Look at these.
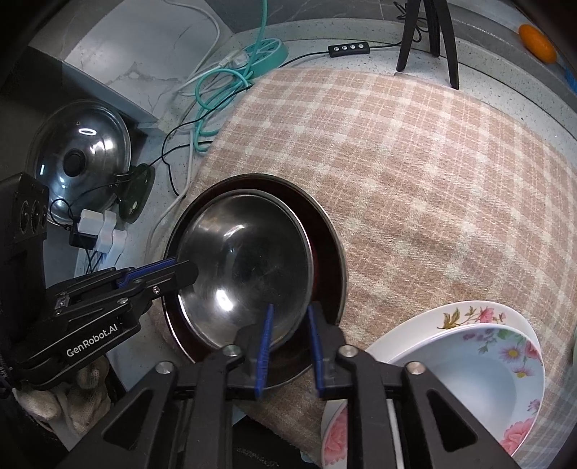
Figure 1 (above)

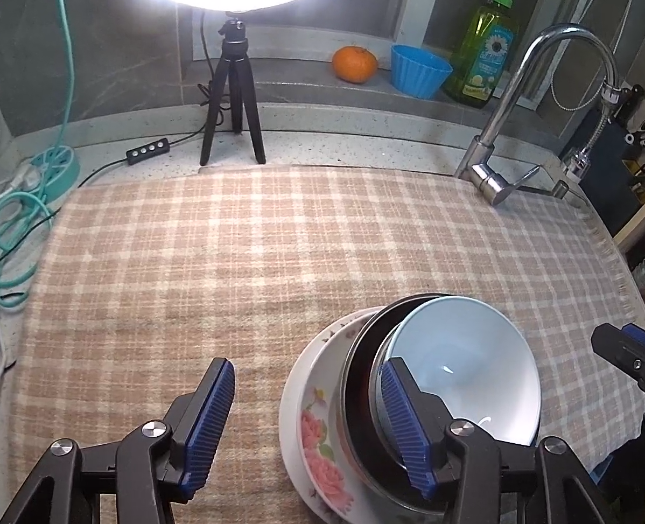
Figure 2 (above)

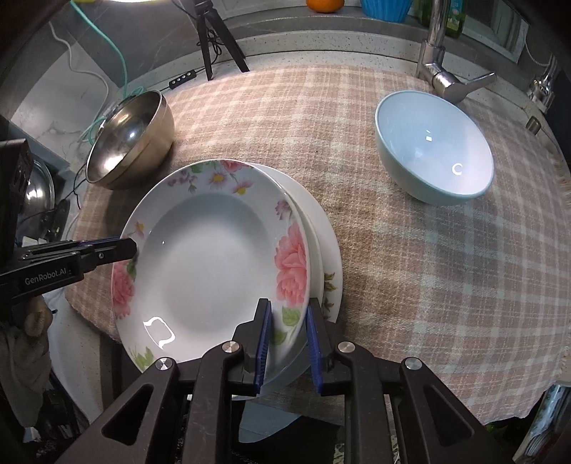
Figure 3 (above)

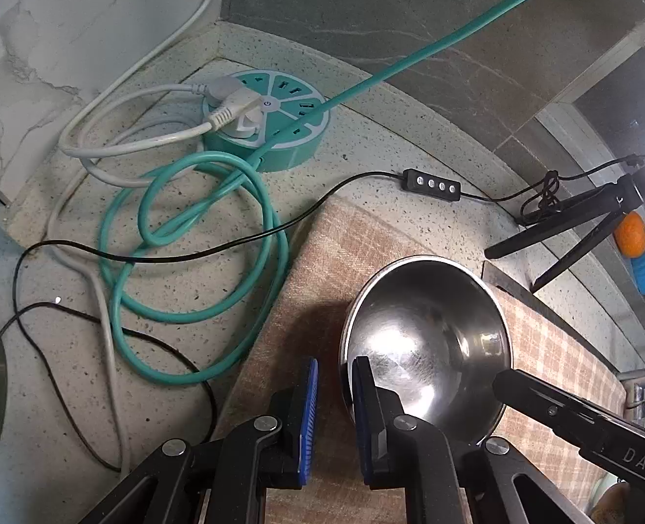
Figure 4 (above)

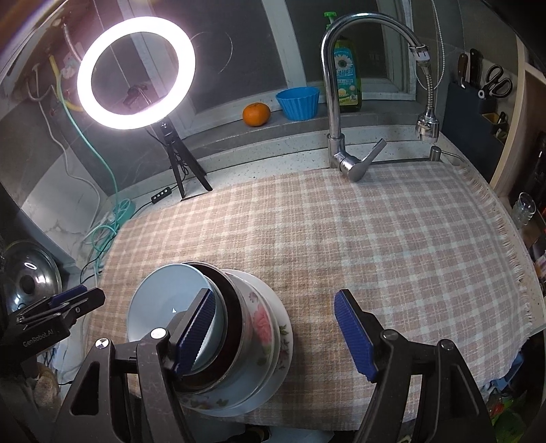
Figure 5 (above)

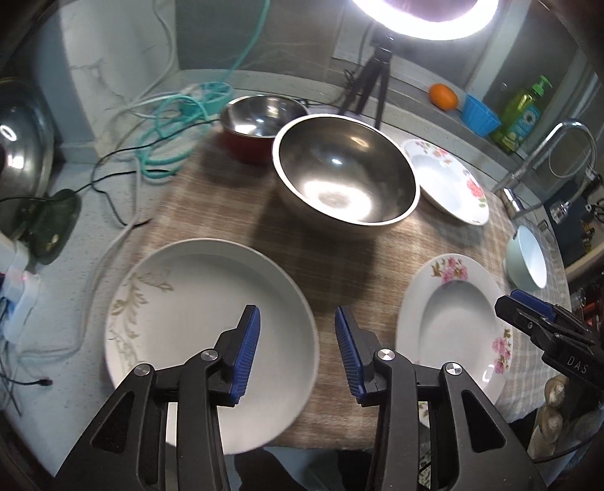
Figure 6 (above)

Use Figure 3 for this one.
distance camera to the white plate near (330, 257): 15 centimetres
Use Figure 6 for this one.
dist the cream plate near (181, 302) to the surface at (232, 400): 15 centimetres
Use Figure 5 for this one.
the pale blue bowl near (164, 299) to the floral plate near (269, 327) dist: 11 centimetres
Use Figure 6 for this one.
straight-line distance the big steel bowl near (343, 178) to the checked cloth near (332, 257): 9 centimetres
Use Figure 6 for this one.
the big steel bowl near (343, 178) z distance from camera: 23 centimetres
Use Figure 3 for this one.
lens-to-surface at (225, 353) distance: 7 centimetres
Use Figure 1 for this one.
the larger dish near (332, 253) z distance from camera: 12 centimetres
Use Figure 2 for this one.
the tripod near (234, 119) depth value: 47 centimetres
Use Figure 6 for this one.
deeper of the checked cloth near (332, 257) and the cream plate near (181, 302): the checked cloth
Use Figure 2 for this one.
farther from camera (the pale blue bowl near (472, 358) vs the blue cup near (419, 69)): the blue cup
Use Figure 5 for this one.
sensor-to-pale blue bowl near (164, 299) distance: 19 centimetres
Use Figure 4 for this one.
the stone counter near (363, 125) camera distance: 31 centimetres
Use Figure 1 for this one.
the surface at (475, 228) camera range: 14 centimetres
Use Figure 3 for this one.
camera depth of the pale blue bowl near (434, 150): 15 centimetres
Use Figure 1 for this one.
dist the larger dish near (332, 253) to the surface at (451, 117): 21 centimetres
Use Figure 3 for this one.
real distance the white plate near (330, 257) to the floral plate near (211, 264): 9 centimetres
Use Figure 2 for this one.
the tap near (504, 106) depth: 37 centimetres
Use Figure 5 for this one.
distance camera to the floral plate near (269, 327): 21 centimetres
